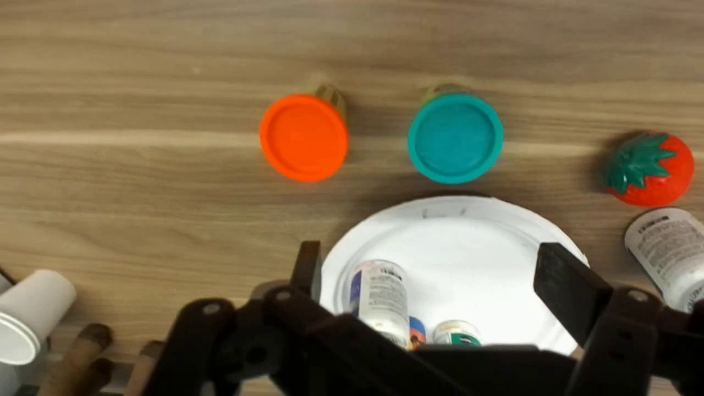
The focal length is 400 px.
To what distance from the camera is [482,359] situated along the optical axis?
92 mm

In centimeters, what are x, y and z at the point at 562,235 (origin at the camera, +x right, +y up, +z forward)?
(14.4, -2.4, 27.9)

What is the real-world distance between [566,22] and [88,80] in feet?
1.029

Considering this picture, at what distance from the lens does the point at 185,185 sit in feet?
1.051

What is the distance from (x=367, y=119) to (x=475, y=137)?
81 millimetres

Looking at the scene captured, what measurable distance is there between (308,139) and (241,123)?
8.1 cm

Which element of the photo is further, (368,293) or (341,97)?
(368,293)

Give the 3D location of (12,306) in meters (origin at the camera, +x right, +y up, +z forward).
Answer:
(-0.291, -0.090, 0.344)

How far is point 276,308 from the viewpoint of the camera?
10.9cm

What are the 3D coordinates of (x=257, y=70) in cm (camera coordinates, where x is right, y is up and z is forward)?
(-6.4, 8.6, 26.7)

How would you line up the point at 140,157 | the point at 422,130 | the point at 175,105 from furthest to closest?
1. the point at 140,157
2. the point at 175,105
3. the point at 422,130

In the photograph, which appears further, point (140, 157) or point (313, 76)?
point (140, 157)

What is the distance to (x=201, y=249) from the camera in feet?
1.157

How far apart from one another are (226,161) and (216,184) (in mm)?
23

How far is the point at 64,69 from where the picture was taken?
0.282 meters

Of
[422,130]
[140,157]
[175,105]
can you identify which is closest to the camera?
[422,130]

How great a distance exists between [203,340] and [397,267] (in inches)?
9.70

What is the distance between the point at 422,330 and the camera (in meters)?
0.364

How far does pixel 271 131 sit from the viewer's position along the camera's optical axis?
229mm

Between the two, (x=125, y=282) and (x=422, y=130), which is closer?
(x=422, y=130)

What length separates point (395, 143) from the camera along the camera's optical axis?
281mm

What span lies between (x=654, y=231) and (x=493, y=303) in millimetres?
129

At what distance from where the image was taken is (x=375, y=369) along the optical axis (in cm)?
8.0
